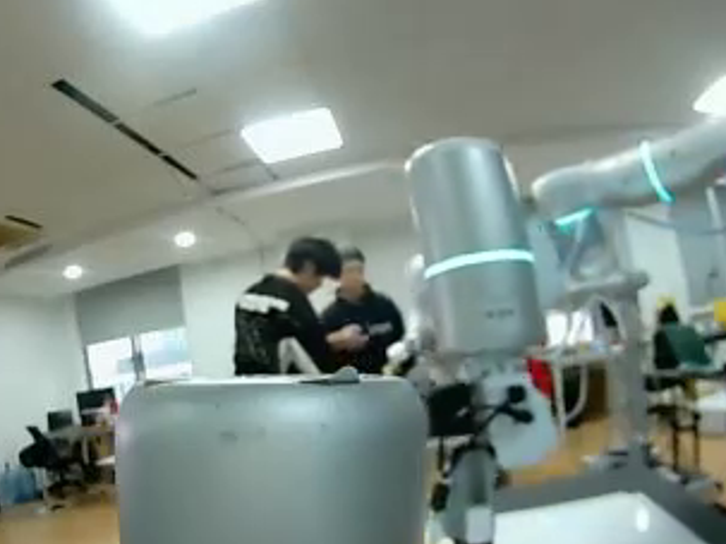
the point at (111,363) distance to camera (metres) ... 5.02
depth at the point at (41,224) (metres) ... 3.64
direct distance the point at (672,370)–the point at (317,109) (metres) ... 2.61
